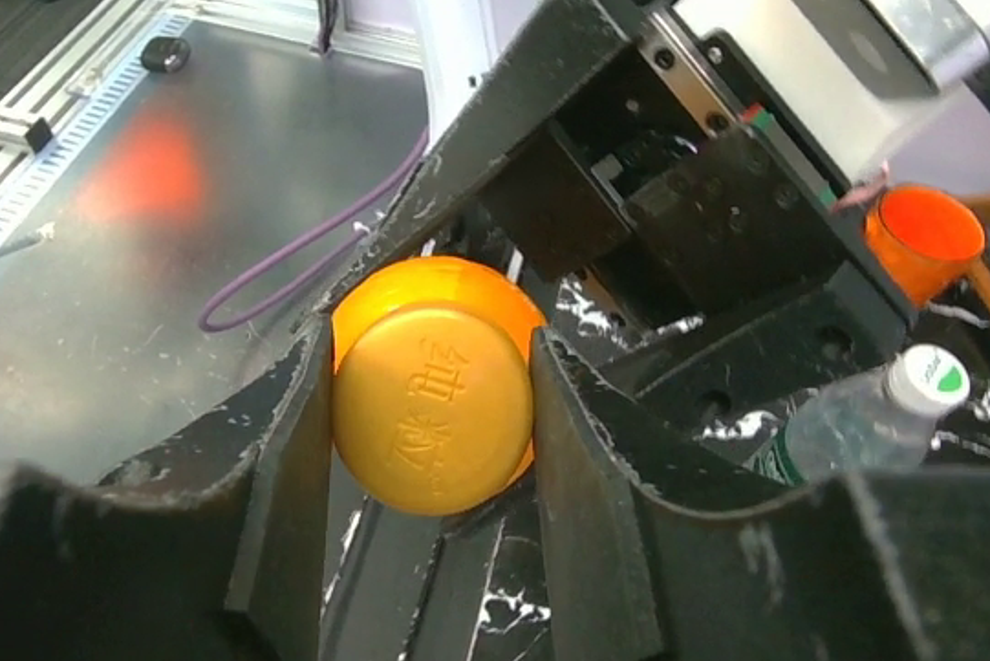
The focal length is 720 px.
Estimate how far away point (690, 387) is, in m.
0.174
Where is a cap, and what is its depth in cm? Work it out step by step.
Location: (928, 383)
Endpoints: (914, 411), (944, 350)
Size in pixels = sqrt((944 - 914)^2 + (411 - 350)^2) = 68 px
Real size ≈ 3.5 cm
Depth = focal length * real size / size in pixels = 720 * 3.5 / 68 = 37.1 cm
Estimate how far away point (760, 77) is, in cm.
16.4
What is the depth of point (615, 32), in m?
0.155
